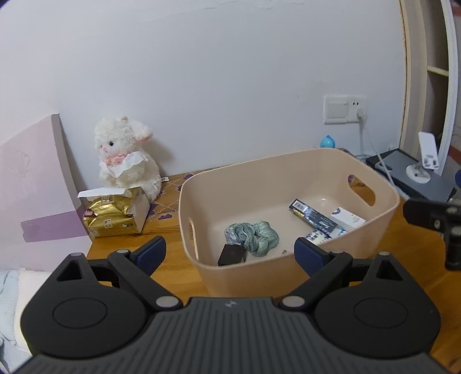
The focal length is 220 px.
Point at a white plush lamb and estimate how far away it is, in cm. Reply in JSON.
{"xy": [127, 167], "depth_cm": 45.0}
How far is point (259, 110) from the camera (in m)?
0.567
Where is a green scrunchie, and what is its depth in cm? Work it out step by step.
Location: (256, 238)
Edges: (226, 242), (278, 236)
Apparent size = sqrt((278 - 226)^2 + (242 - 236)^2) = 52 px
Physical size: about 8.8 cm
Depth = focal length * physical size / apparent size = 220 * 8.8 / 52 = 37.2 cm
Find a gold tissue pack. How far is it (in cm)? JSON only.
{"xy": [114, 212], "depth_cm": 41.2}
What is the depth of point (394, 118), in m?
0.624
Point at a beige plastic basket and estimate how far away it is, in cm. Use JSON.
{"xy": [250, 191], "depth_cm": 39.8}
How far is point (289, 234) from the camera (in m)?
0.371
